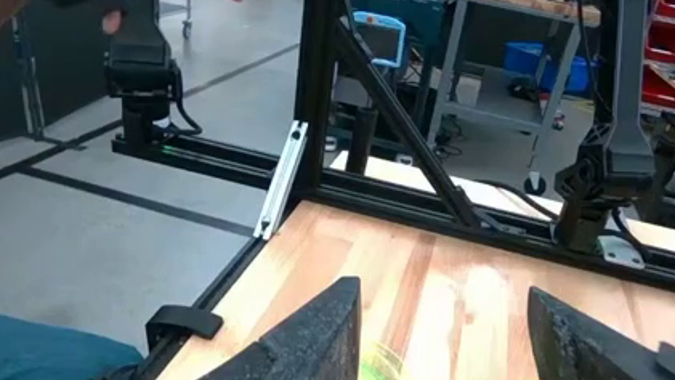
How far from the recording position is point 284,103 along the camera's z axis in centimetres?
332.7

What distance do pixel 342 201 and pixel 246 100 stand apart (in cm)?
274.6

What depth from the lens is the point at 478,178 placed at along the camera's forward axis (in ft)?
8.993

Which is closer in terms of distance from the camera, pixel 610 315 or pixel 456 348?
pixel 456 348

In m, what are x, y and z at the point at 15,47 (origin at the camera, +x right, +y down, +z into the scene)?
(-1.498, -0.664, 2.584)

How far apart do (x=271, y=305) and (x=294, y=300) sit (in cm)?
2.3

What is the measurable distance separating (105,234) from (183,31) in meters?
2.722

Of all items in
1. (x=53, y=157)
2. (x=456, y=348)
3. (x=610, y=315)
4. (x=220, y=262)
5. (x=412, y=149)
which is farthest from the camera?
(x=53, y=157)

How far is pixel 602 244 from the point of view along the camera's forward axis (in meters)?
0.623

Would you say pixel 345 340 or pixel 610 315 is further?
pixel 610 315

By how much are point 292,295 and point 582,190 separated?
13.87 inches

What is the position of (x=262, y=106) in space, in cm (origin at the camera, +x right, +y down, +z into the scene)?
(-45.0, -50.5, 324.8)

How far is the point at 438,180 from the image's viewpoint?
62.8cm

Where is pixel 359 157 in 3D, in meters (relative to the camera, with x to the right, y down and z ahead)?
(0.034, -0.046, 0.754)

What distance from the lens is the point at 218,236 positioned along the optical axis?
2.007 metres

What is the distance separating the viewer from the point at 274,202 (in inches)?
23.99

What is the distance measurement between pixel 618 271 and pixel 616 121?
184 millimetres

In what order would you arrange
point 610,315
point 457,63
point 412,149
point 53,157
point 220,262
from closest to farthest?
1. point 610,315
2. point 412,149
3. point 220,262
4. point 53,157
5. point 457,63

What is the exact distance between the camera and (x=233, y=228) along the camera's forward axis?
2080 mm

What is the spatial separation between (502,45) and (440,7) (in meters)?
1.375

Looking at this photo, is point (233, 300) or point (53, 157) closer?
point (233, 300)

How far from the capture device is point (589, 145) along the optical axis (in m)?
0.573

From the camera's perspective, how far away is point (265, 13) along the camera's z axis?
5.067 meters
